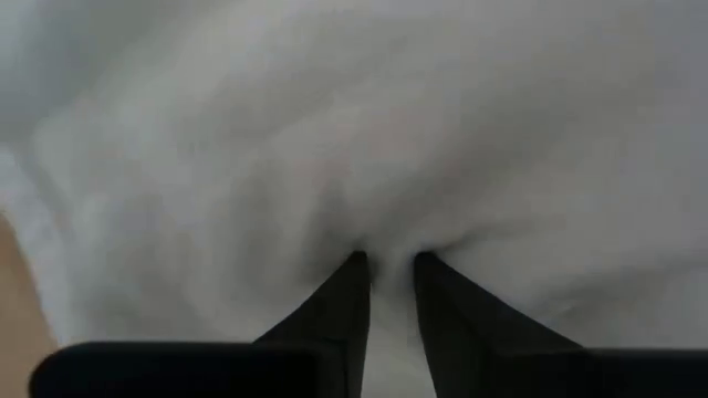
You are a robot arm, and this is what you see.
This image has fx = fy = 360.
Q: what's the in-plane offset to the cloth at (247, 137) from the tool tip's line
[1] 49 mm right; 32 mm up
[2] 49 mm right; 32 mm down
[3] 49 mm left; 32 mm down
[4] 49 mm left; 32 mm up
A: 4
